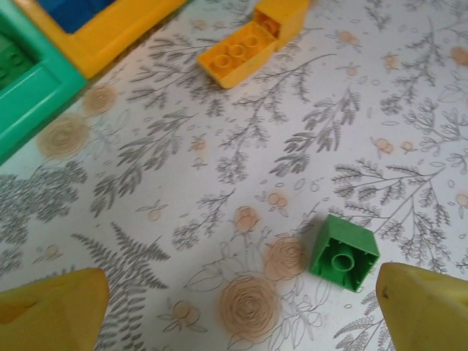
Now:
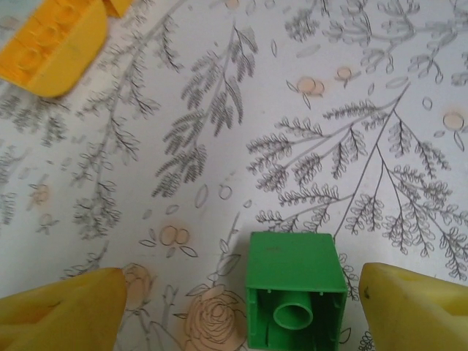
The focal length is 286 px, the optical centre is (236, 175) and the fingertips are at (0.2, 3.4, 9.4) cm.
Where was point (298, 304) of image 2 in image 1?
[349, 256]
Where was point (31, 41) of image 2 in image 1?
[226, 50]
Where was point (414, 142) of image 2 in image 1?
[435, 202]
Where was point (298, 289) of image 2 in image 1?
[355, 247]
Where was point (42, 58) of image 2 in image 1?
[232, 65]
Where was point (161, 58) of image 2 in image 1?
[296, 90]
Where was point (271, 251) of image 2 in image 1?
[340, 226]
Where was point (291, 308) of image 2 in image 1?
[342, 258]
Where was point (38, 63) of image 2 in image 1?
[229, 67]
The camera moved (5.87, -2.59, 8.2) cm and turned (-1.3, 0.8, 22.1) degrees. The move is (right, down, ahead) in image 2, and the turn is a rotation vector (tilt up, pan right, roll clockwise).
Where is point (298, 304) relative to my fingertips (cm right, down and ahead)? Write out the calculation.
In image 1: (349, 256)
Lens distortion: small
Without the rotation = (349, 256) rotated by (1.3, -0.8, -22.1) degrees = (365, 202)
Parallax in y = 202 - 304 = -102 px
Pixels from centre = 202 - 175 = 27 px
Depth = (focal length × move down - pixels from centre × move ahead) / parallax = (286 × (-2.59) - 27 × 8.2) / (-102) = (-740.74 - 221.4) / (-102) = -962.14 / (-102) = 9.4 cm
Right of the camera = (x - centre x) × depth / focal length = (298 - 236) × 9.4 / 286 = 2.0 cm
Down from the camera = (y - centre y) × depth / focal length = (304 - 175) × 9.4 / 286 = 4.2 cm
Offset = (right, down, depth) - fingertips = (2.0, 4.2, 9.4) - (0.2, 3.4, 9.4) = (1.8, 0.8, 0.0) cm
Between the fingers? yes
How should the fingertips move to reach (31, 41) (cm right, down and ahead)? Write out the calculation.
In image 1: (226, 50)
Lens distortion: small
Without the rotation = (226, 50) rotated by (1.3, -0.8, -22.1) degrees = (174, 56)
Parallax in x = 174 - 31 = 143 px
Pixels from centre = 174 - 236 = -62 px
Depth = (focal length × move right - pixels from centre × move ahead) / parallax = (286 × 5.87 - (-62) × 8.2) / 143 = (1678.82 - (-508.4)) / 143 = 2187.22 / 143 = 15.3 cm
Right of the camera ≈ -11.1 cm
Down from the camera ≈ -7.3 cm
Offset = (right, down, depth) - fingertips = (-11.1, -7.3, 15.3) - (0.2, 3.4, 9.4) = (-11.3, -10.7, 5.9) cm
Between the fingers? no
